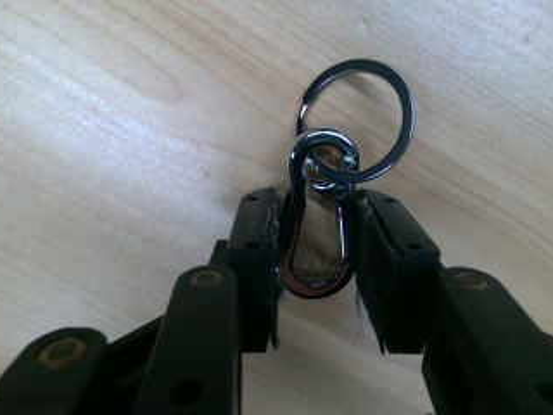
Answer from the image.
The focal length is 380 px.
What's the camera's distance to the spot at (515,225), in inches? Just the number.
4.2
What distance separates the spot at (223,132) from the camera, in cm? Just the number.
10.3
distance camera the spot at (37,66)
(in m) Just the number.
0.100
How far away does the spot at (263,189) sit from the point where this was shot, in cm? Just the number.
10.1
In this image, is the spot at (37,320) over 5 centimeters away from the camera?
Yes
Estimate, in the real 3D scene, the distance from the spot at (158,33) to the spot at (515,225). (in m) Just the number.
0.112
